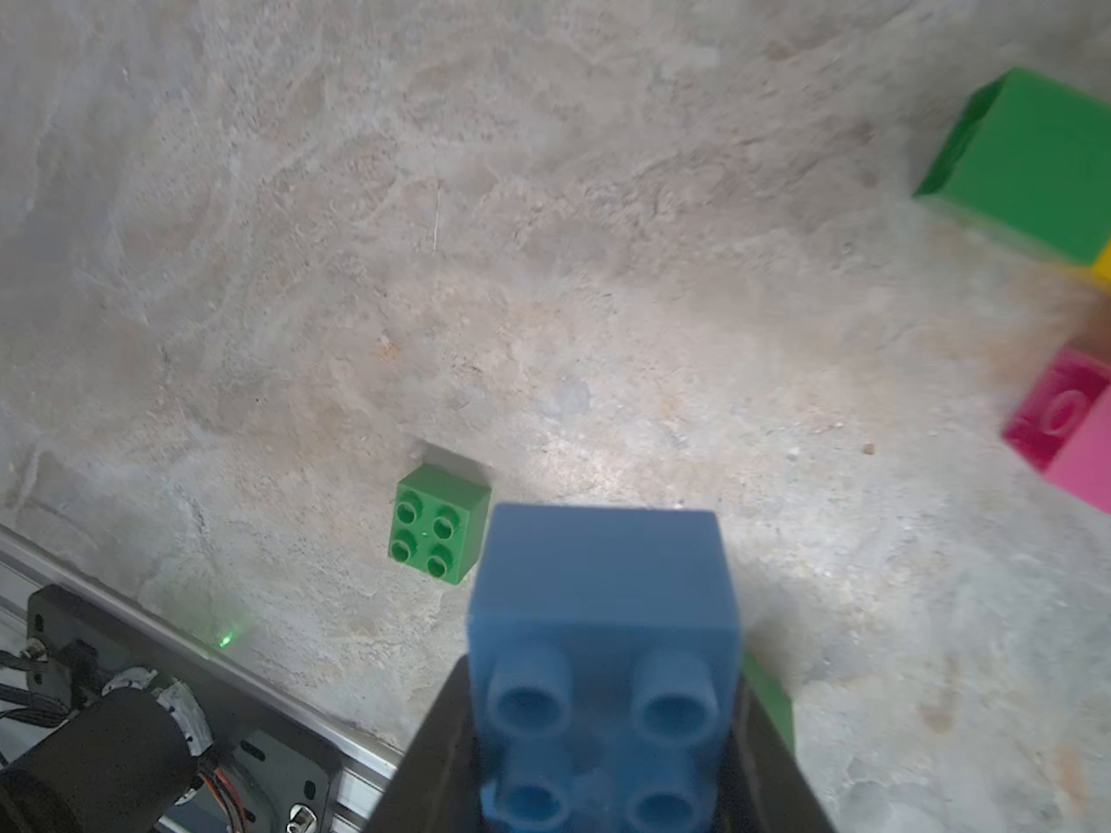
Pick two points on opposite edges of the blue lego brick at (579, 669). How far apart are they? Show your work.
Physical size ≈ 3.3 cm
Endpoints: (469, 669), (738, 669)
Apparent size = 738 - 469 = 269 px
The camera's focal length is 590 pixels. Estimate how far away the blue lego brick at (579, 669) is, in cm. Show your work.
Distance = focal length · physical size / apparent size = 590 · 3.3 / 269 = 7.2 cm
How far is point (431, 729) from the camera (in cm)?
7.6
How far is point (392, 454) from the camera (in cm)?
25.7
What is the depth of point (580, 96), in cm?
20.6
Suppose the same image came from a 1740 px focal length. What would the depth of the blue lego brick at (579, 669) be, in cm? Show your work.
Distance = focal length · physical size / apparent size = 1740 · 3.3 / 269 = 21.3 cm
